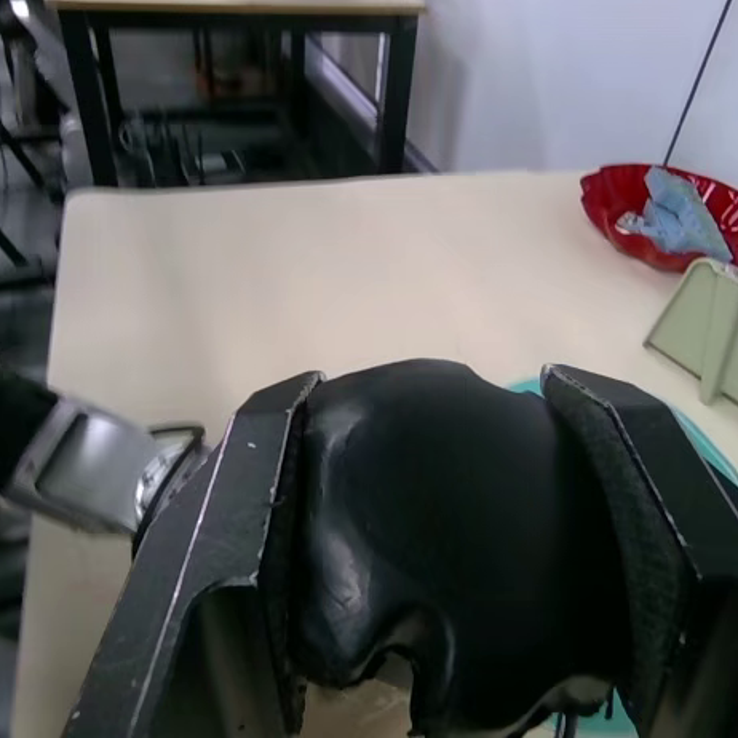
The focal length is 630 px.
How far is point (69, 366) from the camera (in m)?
0.516
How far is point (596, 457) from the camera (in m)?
0.076
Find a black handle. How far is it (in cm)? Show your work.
Location: (438, 531)
Opposite edges: (295, 541), (619, 557)
Span in the image = sqrt((619 - 295)^2 + (557 - 541)^2) = 324 px
True span: about 3.7 cm
Depth = focal length * true span / span in the image = 630 * 3.7 / 324 = 7.2 cm
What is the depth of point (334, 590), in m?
0.066
